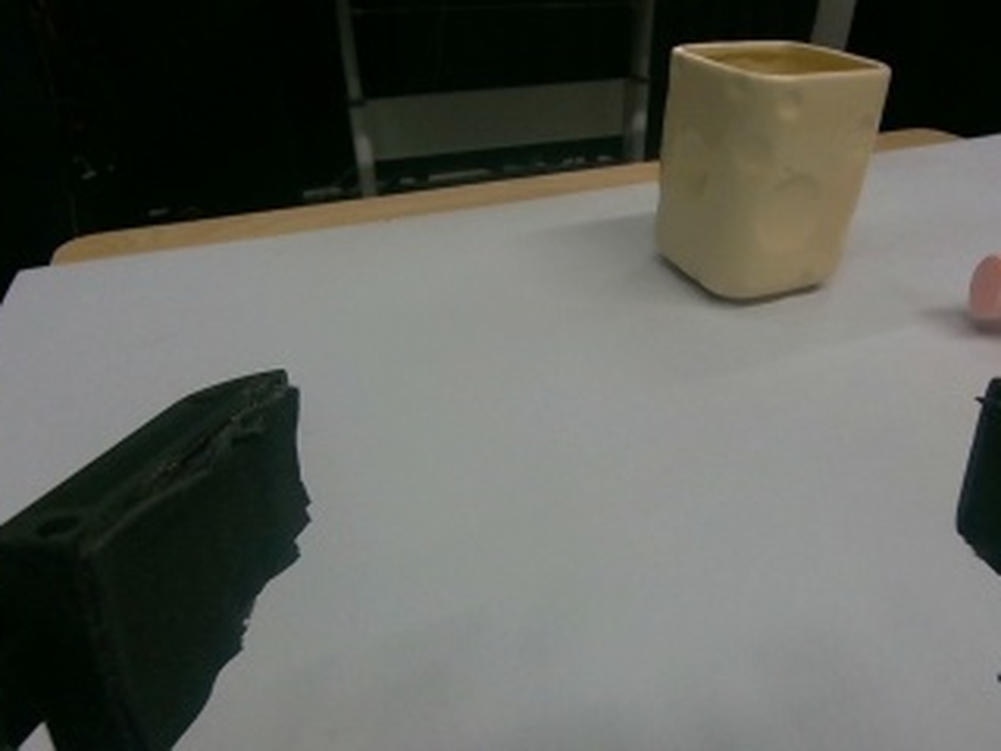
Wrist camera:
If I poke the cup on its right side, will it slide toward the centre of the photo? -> yes
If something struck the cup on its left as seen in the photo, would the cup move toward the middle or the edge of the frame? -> the edge
